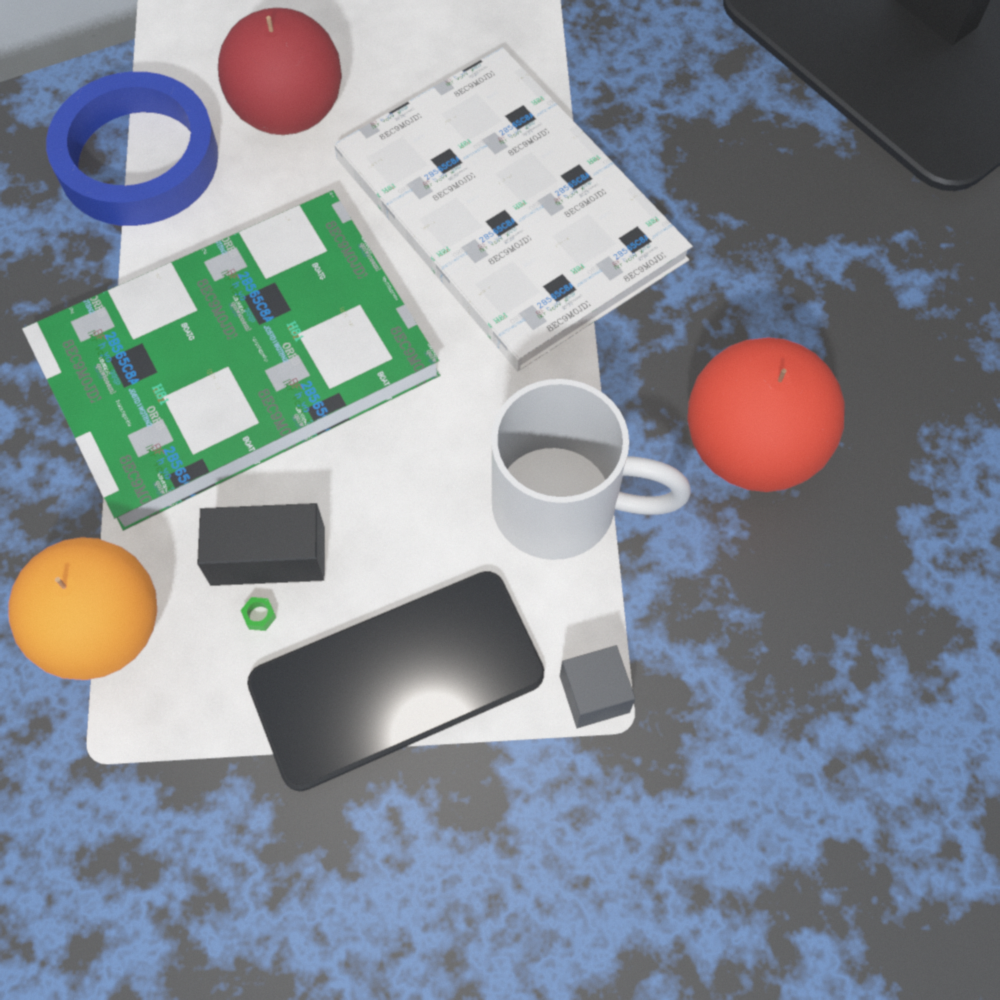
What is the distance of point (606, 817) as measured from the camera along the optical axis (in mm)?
650

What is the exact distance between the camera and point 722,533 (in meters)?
0.713

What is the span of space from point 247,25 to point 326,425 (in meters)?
0.251

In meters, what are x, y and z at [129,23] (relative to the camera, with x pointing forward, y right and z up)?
(1.089, -0.316, 0.406)

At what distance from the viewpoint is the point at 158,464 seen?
0.707 m

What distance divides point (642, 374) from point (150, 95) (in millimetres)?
362

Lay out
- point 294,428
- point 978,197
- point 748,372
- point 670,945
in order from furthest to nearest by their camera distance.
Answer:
point 978,197
point 294,428
point 748,372
point 670,945

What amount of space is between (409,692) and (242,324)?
0.240 metres

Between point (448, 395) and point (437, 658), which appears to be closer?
point (437, 658)

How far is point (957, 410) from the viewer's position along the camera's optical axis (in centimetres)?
74.5

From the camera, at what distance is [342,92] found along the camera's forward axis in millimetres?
835

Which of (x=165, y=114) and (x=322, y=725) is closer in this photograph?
(x=322, y=725)

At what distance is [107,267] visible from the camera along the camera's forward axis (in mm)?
781

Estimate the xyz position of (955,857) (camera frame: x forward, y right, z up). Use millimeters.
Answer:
(643, 230, -180)

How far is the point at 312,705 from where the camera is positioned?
2.178 feet

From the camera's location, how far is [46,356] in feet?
2.408

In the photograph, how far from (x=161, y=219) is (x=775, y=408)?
0.398 metres
